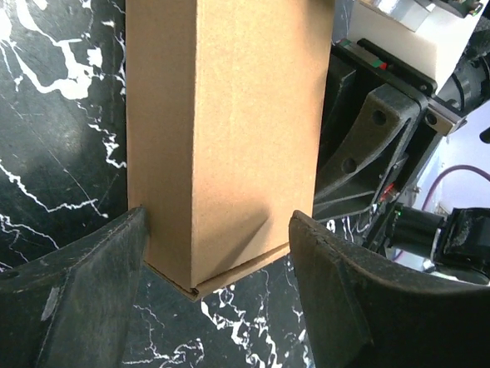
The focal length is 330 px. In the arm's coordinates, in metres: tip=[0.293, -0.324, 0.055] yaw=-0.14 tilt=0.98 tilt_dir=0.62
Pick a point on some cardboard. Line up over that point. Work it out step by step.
Cardboard: pixel (229, 50)
Spot straight below the gripper: (216, 216)
Error right in the picture ≈ -0.007 m (measured parallel to the ground, though from here the point appears right of the landing spot)
Error up in the picture ≈ 0.071 m
Picture right, in the arm's axes = (cos(yaw), sin(yaw)) = (cos(-0.14), sin(-0.14)) = (0.990, -0.140)
Picture up, in the arm's axes = (-sin(yaw), cos(yaw)) = (0.140, 0.990)
Move = error right * picture right + error up * picture up = -0.007 * (0.990, -0.140) + 0.071 * (0.140, 0.990) = (0.003, 0.071) m
Goal = tip + move = (0.293, -0.324) + (0.003, 0.071) = (0.296, -0.253) m
Distance to move = sqrt(0.003^2 + 0.071^2) = 0.071 m
Lined up before moving (within 0.02 m)? 0.071 >= 0.02, so no
